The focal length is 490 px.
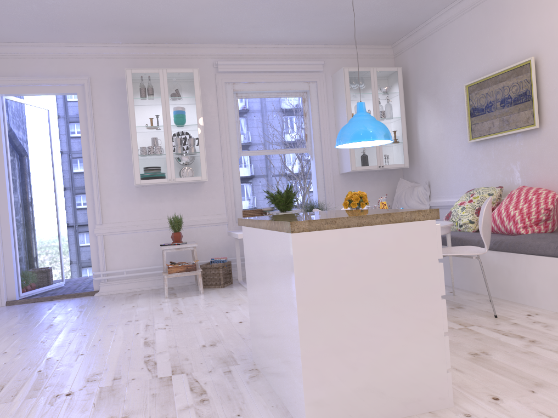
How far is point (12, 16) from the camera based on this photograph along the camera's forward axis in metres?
4.75

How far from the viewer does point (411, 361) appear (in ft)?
6.58

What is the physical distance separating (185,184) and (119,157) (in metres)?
0.84

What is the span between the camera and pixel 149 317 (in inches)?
168

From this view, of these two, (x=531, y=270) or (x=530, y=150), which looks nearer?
(x=531, y=270)

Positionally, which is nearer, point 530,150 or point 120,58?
point 530,150

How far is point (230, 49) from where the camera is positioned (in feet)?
20.0

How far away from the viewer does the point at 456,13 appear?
5.33 m

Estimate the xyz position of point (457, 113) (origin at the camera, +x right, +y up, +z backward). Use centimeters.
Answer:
(201, 107, -547)

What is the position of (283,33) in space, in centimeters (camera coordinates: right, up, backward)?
(6, 210, -581)

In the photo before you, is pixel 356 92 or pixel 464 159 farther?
pixel 356 92

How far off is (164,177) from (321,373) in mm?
4037

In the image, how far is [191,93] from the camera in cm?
561

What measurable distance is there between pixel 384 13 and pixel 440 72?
3.14 feet

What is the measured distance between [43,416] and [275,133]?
4.70 metres

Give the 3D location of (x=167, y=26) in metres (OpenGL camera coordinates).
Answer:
(-1.22, 1.99, -5.30)

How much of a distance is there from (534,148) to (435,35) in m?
2.05

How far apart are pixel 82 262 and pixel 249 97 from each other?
15.4ft

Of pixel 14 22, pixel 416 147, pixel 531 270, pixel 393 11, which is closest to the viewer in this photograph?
pixel 531 270

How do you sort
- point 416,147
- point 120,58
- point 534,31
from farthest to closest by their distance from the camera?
point 416,147 > point 120,58 > point 534,31

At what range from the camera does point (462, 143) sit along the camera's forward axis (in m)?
5.43

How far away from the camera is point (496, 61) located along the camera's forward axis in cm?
482

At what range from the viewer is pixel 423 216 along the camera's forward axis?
202 centimetres
